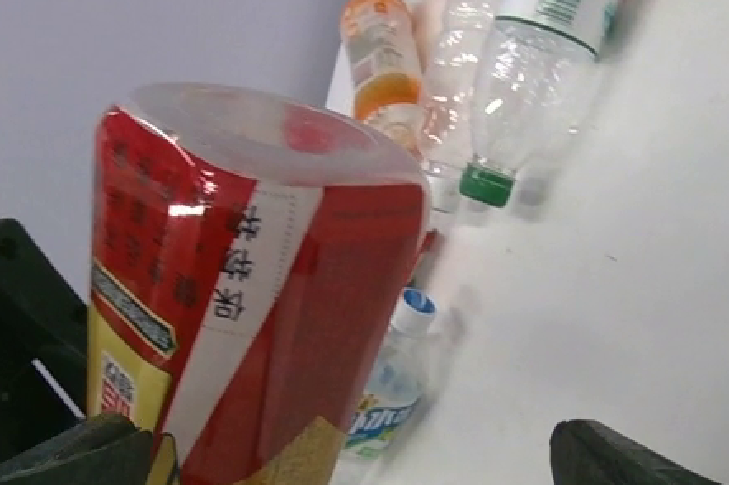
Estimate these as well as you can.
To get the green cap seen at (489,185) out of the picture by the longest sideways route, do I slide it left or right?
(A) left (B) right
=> A
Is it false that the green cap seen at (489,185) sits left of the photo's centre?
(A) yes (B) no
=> A
